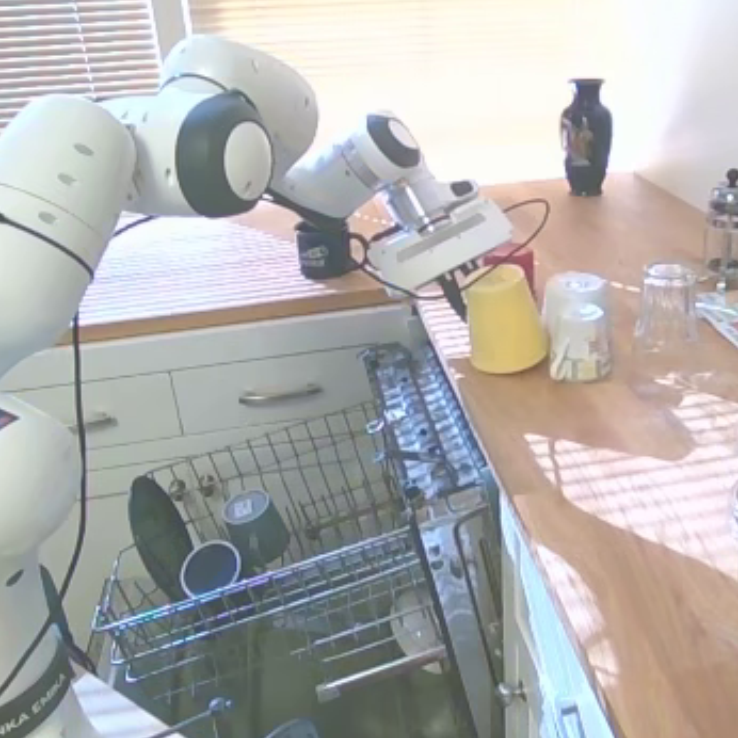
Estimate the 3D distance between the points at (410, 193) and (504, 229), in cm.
14.3
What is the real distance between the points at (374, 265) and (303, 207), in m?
0.131
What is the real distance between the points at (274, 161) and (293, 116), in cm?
5.9
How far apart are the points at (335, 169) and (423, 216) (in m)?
0.138
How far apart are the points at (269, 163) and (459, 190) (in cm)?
33.1
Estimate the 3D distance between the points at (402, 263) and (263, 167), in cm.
28.2
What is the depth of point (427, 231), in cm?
115.3
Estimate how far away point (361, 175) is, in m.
1.081
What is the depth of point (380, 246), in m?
1.167
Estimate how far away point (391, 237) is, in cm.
117.2
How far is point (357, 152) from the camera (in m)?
1.072
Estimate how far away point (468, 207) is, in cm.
117.0
